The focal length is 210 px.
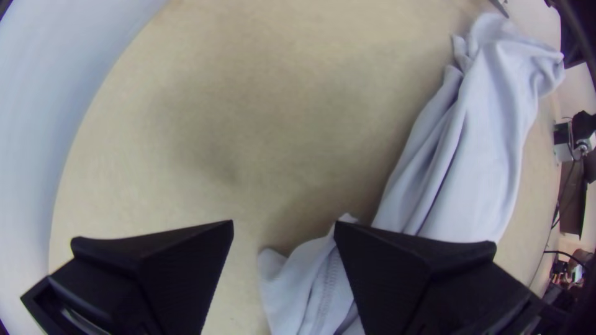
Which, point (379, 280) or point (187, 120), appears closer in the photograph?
point (379, 280)

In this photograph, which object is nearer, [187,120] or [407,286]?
[407,286]

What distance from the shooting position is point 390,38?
0.153m

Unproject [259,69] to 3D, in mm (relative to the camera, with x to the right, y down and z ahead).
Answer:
(-18, -80, 153)

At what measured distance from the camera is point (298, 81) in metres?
0.153

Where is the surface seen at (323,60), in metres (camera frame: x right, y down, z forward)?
(0.033, -0.089, 0.153)

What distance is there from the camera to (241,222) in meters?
0.151

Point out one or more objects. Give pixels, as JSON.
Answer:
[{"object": "t-shirt", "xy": [478, 142]}]

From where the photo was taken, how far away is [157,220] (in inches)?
5.97

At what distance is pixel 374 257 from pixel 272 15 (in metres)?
0.195

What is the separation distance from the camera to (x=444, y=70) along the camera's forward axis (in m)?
0.152

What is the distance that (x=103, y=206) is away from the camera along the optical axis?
0.152 m

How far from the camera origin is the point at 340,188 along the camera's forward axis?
151mm

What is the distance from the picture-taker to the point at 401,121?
151 millimetres

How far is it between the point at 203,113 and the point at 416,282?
0.538ft

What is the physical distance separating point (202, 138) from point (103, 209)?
0.130 metres

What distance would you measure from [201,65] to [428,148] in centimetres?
17.8
